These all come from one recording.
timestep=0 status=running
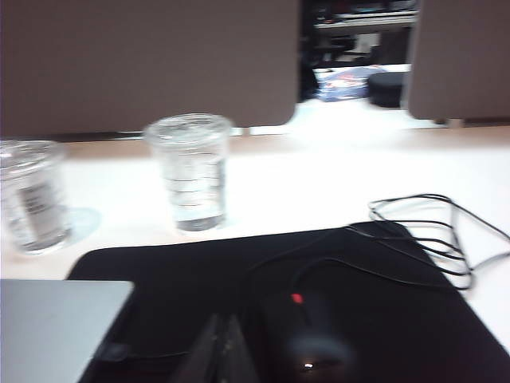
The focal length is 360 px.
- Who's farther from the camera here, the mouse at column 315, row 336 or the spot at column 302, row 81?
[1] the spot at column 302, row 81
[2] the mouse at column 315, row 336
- [1]
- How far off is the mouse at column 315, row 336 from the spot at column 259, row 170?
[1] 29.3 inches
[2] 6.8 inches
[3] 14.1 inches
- [3]
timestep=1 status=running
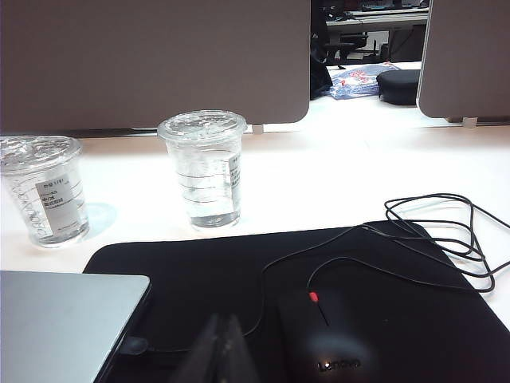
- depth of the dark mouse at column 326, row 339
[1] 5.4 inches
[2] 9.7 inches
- [2]
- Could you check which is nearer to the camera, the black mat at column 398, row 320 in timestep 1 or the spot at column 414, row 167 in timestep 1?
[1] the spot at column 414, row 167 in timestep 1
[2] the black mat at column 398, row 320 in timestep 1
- [2]
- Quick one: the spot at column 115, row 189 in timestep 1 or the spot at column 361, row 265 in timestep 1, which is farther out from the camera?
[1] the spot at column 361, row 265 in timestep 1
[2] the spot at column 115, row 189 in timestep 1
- [2]
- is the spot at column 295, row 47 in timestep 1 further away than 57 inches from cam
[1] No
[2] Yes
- [1]
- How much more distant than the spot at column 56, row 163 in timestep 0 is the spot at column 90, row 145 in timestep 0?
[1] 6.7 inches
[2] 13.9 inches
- [2]
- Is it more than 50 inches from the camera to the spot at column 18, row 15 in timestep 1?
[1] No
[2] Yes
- [1]
